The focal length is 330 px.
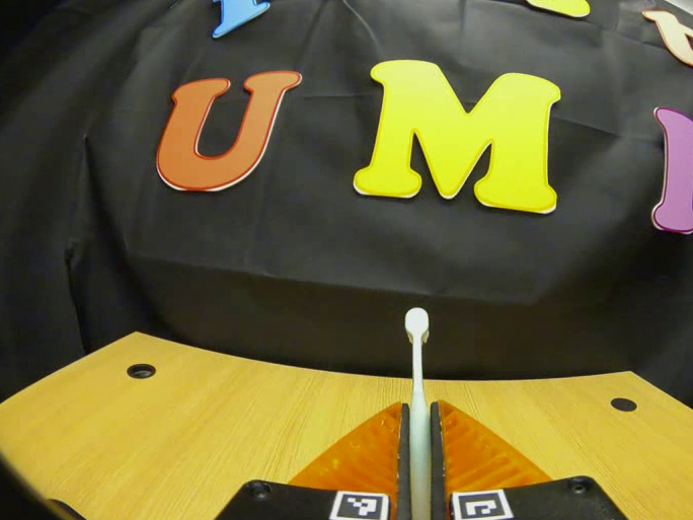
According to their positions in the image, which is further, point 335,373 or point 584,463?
point 335,373

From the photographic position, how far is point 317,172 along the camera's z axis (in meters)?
0.50

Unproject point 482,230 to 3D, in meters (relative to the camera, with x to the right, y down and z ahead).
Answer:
(0.203, -0.052, 0.456)

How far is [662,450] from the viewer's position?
18.9 centimetres

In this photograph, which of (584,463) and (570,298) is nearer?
(584,463)

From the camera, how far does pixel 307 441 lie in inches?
12.70

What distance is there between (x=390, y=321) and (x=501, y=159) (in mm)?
339

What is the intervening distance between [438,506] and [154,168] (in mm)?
697

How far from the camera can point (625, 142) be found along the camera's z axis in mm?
392

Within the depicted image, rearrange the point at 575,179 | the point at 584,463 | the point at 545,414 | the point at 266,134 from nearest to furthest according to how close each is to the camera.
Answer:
the point at 584,463 < the point at 545,414 < the point at 575,179 < the point at 266,134

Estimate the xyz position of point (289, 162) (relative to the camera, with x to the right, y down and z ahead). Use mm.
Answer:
(-100, -180, 510)

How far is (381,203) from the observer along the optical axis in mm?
487

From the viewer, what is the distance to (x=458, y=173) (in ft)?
1.51

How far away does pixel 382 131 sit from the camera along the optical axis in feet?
1.58

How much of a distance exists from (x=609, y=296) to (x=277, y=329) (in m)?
0.58

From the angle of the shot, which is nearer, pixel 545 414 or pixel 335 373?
pixel 545 414

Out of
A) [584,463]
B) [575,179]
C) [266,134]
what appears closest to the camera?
[584,463]

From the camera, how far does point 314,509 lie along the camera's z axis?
56mm

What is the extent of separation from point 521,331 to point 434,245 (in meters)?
0.21

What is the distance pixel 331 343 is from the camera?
1.667 feet

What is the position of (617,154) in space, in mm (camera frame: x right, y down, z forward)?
(464, -229, 399)

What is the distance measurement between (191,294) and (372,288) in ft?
1.07

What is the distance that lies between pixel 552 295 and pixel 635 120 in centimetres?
44.8
